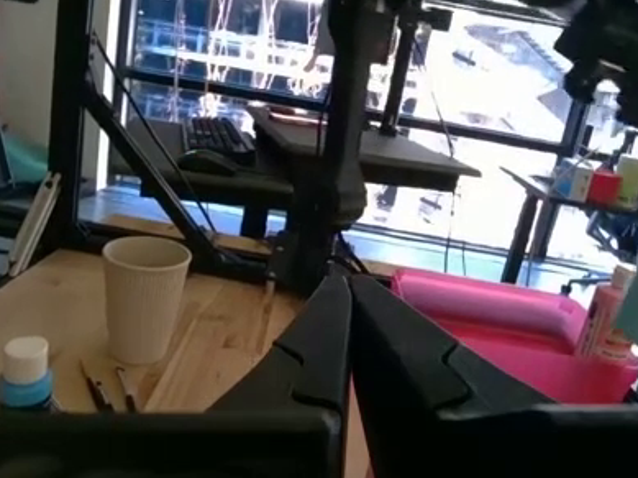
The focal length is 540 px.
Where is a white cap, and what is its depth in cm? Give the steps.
Location: (27, 349)
Edges: (25, 337), (25, 383)
Size in pixels = 383 - 337 = 46 px
Real size ≈ 2.9 cm
Depth = focal length × real size / size in pixels = 540 × 2.9 / 46 = 34.0 cm
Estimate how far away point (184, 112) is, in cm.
360.2
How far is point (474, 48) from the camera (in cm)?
343.0
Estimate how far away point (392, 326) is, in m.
0.080
